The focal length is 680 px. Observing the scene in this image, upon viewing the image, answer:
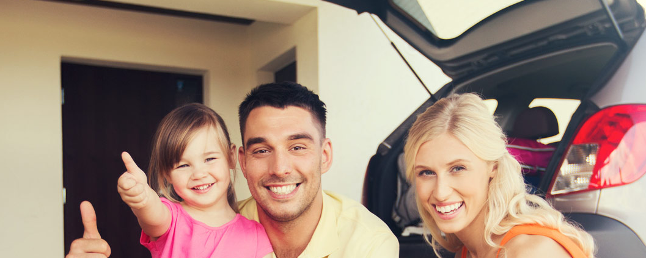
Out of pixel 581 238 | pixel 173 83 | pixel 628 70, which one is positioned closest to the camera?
pixel 581 238

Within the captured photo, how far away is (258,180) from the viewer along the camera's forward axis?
1956 mm

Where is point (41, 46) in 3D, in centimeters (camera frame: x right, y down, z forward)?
(-226, -67, 538)

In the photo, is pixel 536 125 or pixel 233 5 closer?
pixel 536 125

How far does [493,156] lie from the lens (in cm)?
180

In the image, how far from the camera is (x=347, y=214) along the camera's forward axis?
2.06m

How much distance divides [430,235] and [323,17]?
2.74 m

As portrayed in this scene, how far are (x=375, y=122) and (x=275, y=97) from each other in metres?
3.13

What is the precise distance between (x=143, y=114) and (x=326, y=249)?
4.39 metres

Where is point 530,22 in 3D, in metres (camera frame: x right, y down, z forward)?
(0.79, -0.41, 2.63)

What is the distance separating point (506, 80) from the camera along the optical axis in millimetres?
2976

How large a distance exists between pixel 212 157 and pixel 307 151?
27cm

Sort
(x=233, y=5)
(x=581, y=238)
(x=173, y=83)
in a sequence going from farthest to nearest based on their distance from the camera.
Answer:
(x=173, y=83)
(x=233, y=5)
(x=581, y=238)

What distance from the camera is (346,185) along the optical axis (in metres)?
4.93

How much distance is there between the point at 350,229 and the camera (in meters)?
2.00

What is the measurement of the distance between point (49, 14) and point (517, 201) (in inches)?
184

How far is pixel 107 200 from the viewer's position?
5.81 metres

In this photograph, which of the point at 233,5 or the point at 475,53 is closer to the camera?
the point at 475,53

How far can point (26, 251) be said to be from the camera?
16.9 feet

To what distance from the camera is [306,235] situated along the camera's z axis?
2010mm

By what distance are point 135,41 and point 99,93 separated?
563 mm

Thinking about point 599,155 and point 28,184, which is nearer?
point 599,155

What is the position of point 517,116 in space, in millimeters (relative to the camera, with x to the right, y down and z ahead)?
(889, -56, 3127)
